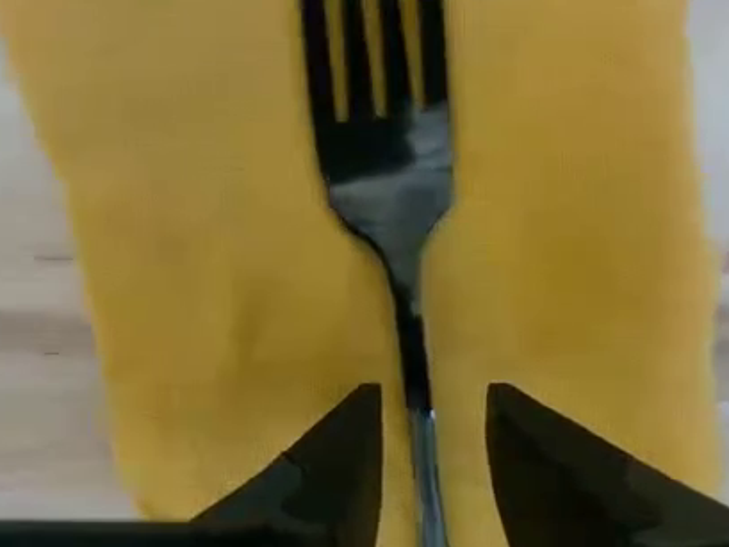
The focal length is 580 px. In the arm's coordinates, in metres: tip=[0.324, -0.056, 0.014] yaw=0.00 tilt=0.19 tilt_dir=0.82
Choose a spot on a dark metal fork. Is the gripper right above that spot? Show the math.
Dark metal fork: at (385, 143)
Where the gripper would land: (394, 369)
Gap right in the image ≈ -0.002 m
Gap up in the image ≈ 0.051 m
Image right, in the arm's axes = (cos(yaw), sin(yaw)) = (cos(0.00), sin(0.00)) = (1.000, 0.000)
Image up, in the arm's axes = (-sin(yaw), cos(yaw)) = (0.000, 1.000)
Move = gap right × image right + gap up × image up = -0.002 × (1.000, 0.000) + 0.051 × (0.000, 1.000) = (-0.002, 0.051) m
Target = tip + move = (0.324, -0.056) + (-0.002, 0.051) = (0.322, -0.005) m
Length of the move = √((-0.002)² + 0.051²) = 0.051 m
Lined up (within 0.02 m)? 0.051 ≥ 0.02, so no
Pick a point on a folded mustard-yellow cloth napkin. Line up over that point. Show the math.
Folded mustard-yellow cloth napkin: at (200, 248)
Where the gripper would land: (394, 369)
Gap right in the image ≈ -0.043 m
Gap up in the image ≈ 0.029 m
Image right, in the arm's axes = (cos(yaw), sin(yaw)) = (cos(0.00), sin(0.00)) = (1.000, 0.000)
Image up, in the arm's axes = (-sin(yaw), cos(yaw)) = (0.000, 1.000)
Move = gap right × image right + gap up × image up = -0.043 × (1.000, 0.000) + 0.029 × (0.000, 1.000) = (-0.043, 0.029) m
Target = tip + move = (0.324, -0.056) + (-0.043, 0.029) = (0.281, -0.027) m
Length of the move = √((-0.043)² + 0.029²) = 0.052 m
Lined up before moving (within 0.02 m)? 0.052 ≥ 0.02, so no
